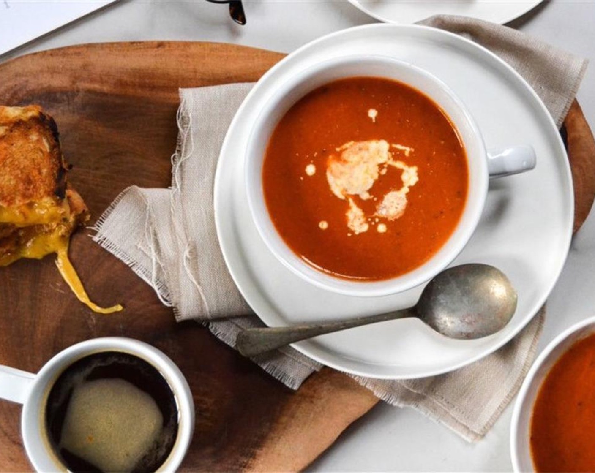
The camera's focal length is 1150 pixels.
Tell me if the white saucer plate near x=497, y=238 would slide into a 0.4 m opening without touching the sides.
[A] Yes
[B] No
[A] Yes
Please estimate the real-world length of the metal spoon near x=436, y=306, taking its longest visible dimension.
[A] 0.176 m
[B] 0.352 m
[A] 0.176 m
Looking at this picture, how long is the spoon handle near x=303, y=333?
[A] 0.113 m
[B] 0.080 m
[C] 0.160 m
[A] 0.113 m
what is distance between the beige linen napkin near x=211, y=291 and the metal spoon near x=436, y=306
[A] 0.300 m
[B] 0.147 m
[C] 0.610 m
[B] 0.147 m
